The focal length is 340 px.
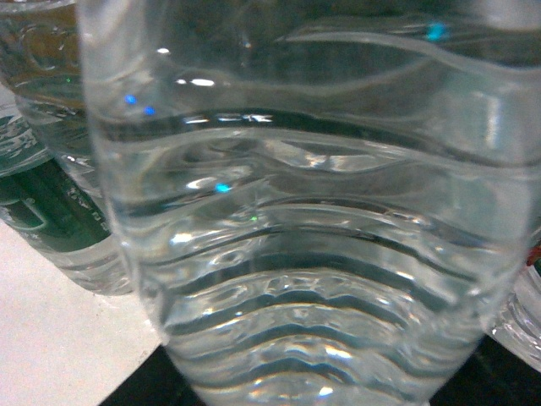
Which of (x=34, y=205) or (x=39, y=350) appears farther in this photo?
(x=39, y=350)

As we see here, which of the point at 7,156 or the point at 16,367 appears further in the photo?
the point at 16,367

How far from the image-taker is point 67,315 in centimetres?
21.8

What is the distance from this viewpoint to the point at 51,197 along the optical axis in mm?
142

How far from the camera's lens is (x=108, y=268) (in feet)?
0.630

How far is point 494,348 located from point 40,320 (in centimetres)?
25.1

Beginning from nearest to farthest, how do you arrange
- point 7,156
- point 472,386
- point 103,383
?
point 472,386
point 7,156
point 103,383

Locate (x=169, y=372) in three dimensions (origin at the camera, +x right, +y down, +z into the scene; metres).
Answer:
(-0.022, 0.033, 0.069)

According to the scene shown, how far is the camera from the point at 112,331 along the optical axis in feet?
0.682

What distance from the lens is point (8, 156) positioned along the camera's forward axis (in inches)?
4.82

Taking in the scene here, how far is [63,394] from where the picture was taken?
18.9cm

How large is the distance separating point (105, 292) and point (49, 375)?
0.053 meters

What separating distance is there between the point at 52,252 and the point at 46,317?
0.076 meters

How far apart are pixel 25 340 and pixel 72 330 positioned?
0.095 feet

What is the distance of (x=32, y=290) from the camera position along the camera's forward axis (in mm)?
232

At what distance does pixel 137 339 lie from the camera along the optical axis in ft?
0.669

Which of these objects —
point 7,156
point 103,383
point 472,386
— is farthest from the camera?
point 103,383

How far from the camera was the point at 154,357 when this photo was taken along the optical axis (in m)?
0.074

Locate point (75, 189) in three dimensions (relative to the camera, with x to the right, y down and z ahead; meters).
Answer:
(-0.088, -0.010, 0.146)

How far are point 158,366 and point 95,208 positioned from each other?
0.372 feet

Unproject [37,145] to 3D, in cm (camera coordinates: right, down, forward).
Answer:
(-9.0, -2.4, 12.5)
